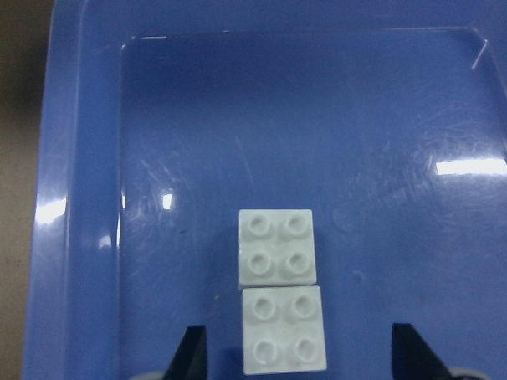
Say the move that gets the fingers lined up with the blue tray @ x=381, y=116. Measure in m. Just the number. Count left and up as positive.
Answer:
[-0.049, 0.100]
How much reach is still needed along the approach axis to get level with the blue tray in m? Just the number.
Answer:
0.061
